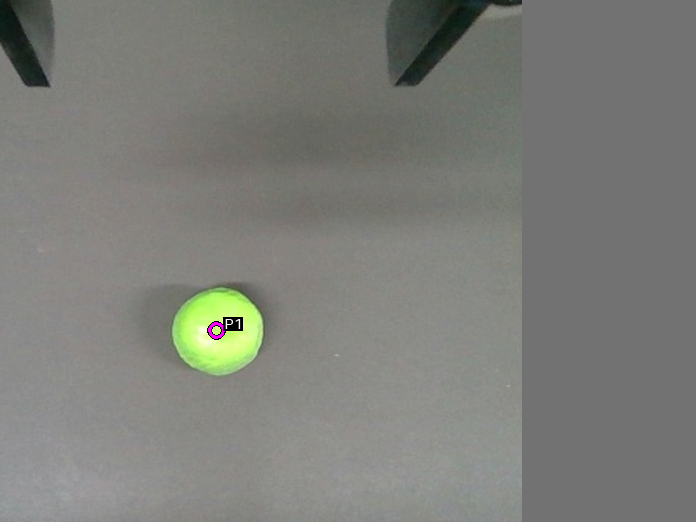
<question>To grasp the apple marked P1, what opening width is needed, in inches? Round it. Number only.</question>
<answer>3</answer>
